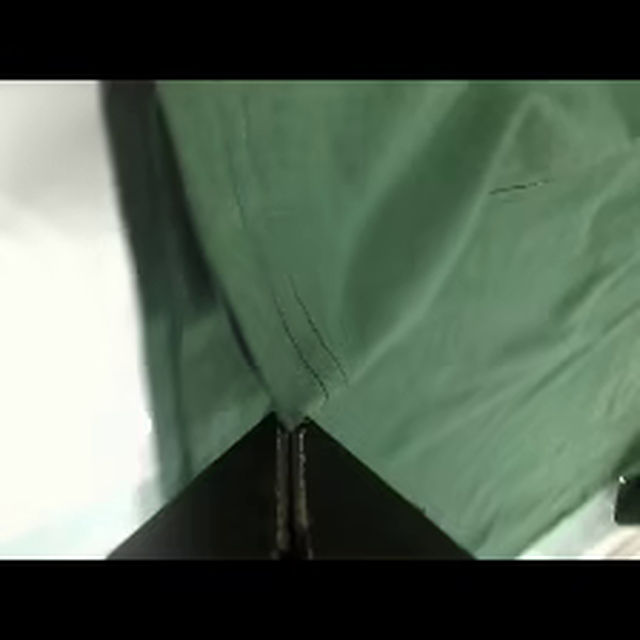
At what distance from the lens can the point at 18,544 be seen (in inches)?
7.65

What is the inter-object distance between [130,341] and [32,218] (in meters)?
0.044

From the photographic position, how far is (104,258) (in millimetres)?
173

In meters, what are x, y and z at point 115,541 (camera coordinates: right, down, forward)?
(-0.058, 0.067, 0.217)

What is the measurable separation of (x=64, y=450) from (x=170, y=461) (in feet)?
0.118

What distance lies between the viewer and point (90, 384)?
188mm

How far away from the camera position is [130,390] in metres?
0.196

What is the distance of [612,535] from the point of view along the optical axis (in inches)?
23.44

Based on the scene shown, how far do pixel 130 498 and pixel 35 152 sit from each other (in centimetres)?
11.1

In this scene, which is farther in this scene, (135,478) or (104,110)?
(135,478)

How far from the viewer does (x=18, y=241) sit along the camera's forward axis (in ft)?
0.523

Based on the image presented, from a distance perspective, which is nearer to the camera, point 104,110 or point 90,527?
point 104,110

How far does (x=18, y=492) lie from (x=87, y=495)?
22mm

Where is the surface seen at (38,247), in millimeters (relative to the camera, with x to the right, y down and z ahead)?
(-62, -20, 163)

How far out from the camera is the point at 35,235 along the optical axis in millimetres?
161

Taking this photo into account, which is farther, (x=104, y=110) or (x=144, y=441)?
(x=144, y=441)

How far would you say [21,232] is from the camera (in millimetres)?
159

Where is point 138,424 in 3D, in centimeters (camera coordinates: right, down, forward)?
(-4.7, 2.8, 20.3)

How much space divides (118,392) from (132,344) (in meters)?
0.015

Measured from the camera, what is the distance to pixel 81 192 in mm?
162

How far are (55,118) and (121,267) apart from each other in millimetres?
40
